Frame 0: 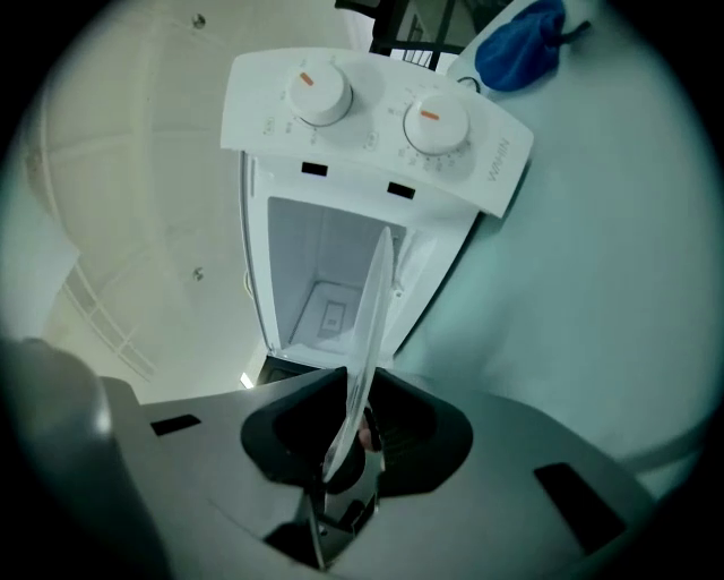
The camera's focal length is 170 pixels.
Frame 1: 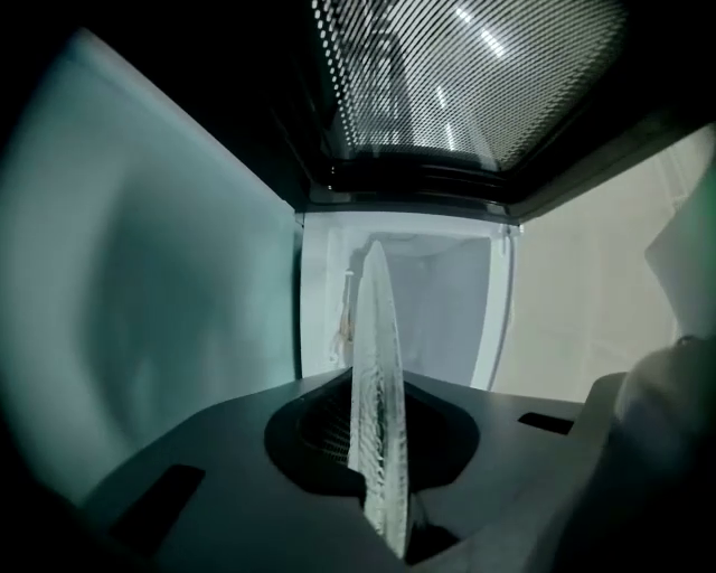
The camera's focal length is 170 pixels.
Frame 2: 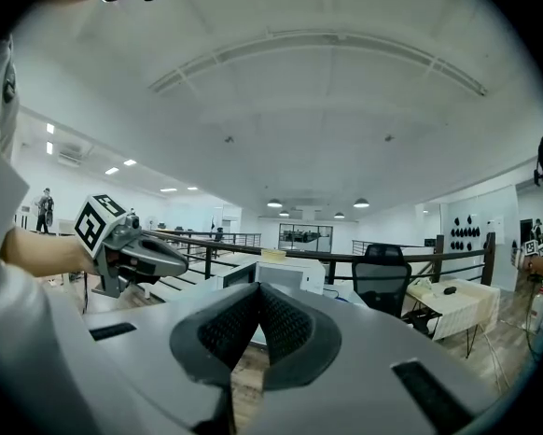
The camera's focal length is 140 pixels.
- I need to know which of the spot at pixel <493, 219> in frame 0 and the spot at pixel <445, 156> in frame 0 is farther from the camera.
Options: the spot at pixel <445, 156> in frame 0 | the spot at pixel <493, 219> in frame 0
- the spot at pixel <493, 219> in frame 0
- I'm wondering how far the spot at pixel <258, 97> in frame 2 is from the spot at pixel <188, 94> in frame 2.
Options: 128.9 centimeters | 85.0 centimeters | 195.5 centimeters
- 128.9 centimeters
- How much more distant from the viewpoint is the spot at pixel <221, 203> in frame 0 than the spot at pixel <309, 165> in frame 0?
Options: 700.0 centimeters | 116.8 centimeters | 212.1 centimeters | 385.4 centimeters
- 212.1 centimeters
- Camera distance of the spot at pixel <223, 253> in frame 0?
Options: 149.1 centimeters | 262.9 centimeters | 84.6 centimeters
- 262.9 centimeters
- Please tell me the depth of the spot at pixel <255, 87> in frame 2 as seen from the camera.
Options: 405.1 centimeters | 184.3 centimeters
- 184.3 centimeters
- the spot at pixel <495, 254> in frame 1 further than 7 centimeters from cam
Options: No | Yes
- Yes
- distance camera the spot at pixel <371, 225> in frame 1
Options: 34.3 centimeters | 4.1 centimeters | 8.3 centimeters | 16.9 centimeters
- 16.9 centimeters
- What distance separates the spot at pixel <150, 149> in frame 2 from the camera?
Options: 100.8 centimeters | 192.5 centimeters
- 192.5 centimeters
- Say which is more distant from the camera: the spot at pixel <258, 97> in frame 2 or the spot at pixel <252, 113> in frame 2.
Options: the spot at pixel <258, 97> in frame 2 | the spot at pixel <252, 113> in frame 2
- the spot at pixel <252, 113> in frame 2
